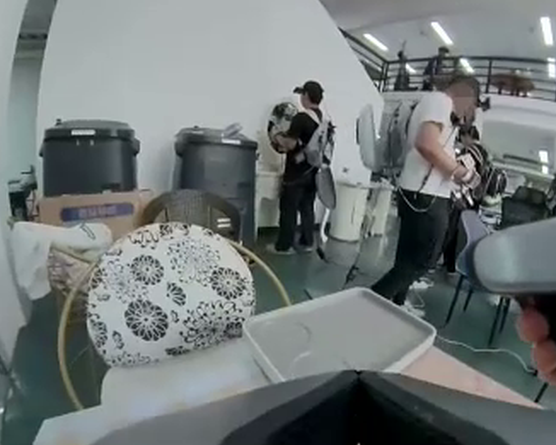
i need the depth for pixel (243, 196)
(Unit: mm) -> about 1973 mm
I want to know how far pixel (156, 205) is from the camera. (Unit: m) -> about 1.509 m
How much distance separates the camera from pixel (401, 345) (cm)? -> about 39.3 cm
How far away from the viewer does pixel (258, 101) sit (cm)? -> about 258.0 cm
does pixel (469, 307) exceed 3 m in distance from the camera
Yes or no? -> no
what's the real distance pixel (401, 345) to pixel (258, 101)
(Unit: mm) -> about 2658 mm
